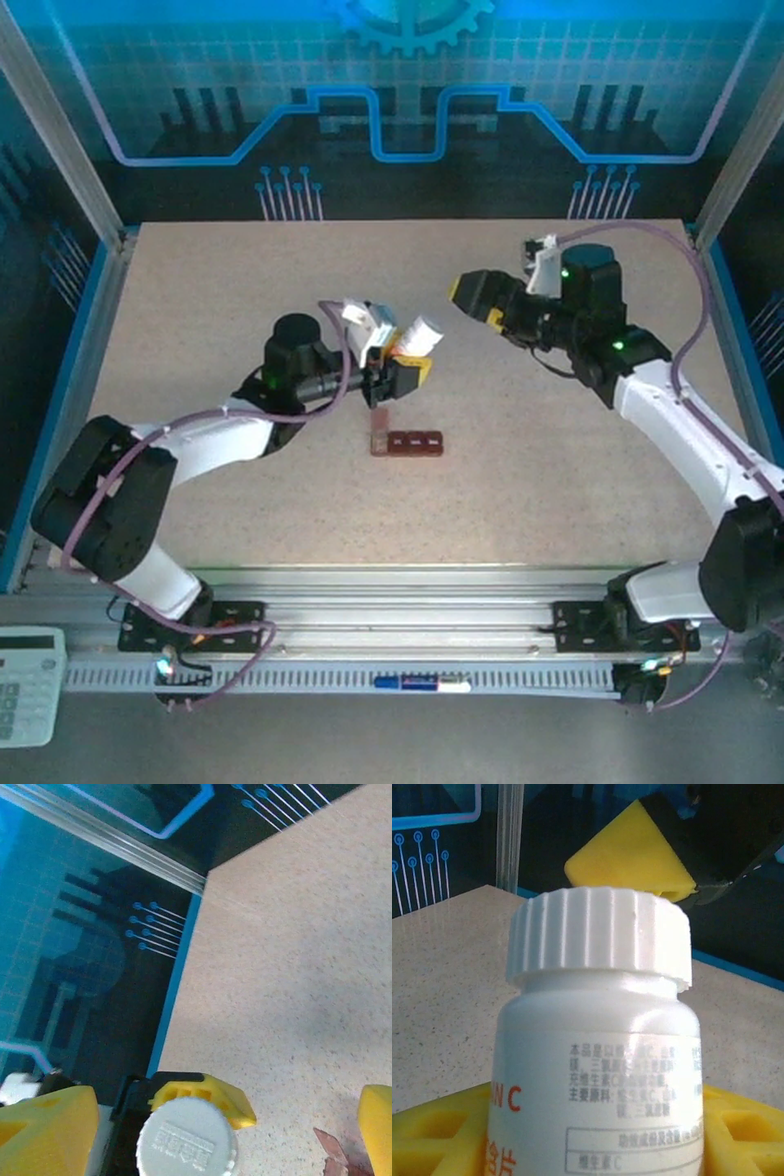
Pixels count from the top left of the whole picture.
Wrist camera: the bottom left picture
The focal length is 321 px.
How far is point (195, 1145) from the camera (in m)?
0.131
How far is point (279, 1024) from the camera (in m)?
0.461
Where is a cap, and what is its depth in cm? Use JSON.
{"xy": [187, 1141], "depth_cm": 13.2}
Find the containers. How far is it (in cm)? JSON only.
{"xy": [331, 1158], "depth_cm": 31.8}
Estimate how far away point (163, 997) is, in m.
0.828
